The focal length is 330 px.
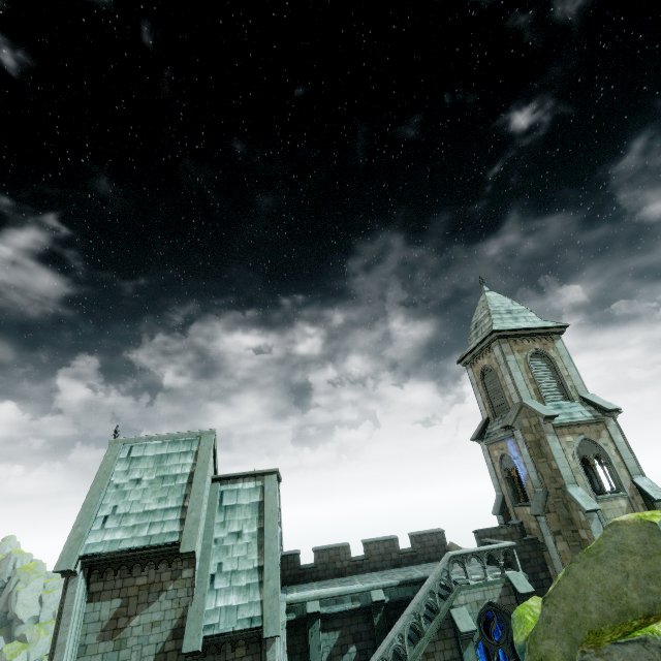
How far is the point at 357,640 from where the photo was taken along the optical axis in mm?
16188

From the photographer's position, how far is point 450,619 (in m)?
14.9

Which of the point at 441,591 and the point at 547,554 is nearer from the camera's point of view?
the point at 441,591

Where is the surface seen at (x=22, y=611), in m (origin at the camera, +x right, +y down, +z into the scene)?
(-51.16, 46.70, 54.84)

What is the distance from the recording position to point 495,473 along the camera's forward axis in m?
22.7

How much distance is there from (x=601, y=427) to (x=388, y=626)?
53.7 ft

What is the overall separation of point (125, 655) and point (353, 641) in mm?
10029

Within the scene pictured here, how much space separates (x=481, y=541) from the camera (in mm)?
18828

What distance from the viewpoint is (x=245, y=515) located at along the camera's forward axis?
1678cm

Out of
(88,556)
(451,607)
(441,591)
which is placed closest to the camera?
(88,556)

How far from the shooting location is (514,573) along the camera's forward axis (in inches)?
623

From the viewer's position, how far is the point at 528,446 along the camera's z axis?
19.6 metres

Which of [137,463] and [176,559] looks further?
[137,463]

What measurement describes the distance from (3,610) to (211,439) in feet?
239

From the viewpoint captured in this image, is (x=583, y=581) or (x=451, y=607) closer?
(x=583, y=581)

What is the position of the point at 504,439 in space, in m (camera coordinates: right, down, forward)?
(11.30, 7.07, 21.45)

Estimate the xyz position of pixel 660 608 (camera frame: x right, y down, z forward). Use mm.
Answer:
(5854, 4938, 5863)

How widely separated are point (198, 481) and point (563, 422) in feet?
67.5

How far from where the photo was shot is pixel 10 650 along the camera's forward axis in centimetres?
5103

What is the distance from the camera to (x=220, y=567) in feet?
49.2

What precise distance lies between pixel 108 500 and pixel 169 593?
17.0 feet

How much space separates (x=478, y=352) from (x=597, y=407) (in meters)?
7.62

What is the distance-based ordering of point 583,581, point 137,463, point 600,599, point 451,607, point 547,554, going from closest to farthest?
point 600,599 < point 583,581 < point 451,607 < point 137,463 < point 547,554
